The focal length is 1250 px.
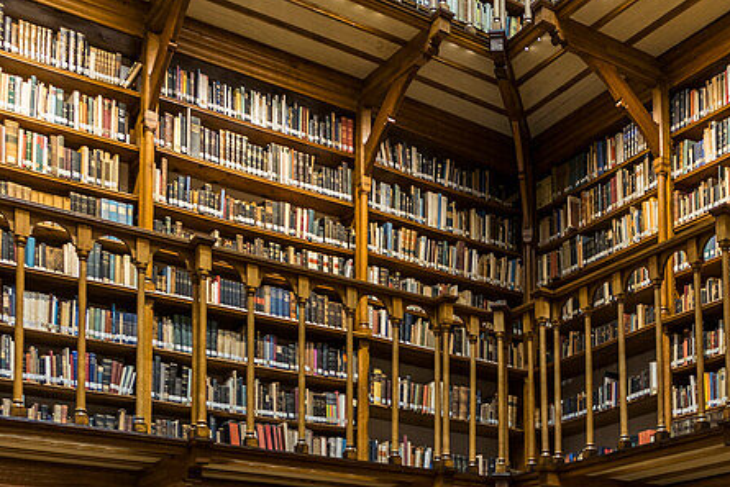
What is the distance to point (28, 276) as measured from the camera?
6819mm

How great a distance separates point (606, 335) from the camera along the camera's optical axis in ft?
25.8

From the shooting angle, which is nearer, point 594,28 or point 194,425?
point 194,425

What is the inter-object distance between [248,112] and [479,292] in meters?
1.95

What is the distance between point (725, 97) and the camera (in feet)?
24.2

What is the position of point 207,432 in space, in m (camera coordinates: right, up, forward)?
(-0.77, -0.94, 6.31)

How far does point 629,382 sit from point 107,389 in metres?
3.20

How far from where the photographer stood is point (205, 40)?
787cm

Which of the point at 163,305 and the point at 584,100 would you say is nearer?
the point at 163,305

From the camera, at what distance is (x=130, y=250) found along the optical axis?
22.6 ft

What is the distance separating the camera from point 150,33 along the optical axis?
25.0ft

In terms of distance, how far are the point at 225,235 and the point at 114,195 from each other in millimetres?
709

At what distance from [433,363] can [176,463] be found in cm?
241

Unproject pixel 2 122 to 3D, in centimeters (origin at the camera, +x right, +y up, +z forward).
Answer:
(-189, 62, 706)

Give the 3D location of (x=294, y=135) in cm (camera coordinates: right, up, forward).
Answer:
(-42, 66, 803)

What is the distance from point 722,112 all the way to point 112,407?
386 cm

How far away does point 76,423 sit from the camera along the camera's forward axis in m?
5.96

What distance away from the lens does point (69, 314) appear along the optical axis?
22.6 ft

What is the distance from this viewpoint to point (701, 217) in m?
6.91

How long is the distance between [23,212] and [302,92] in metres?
2.73
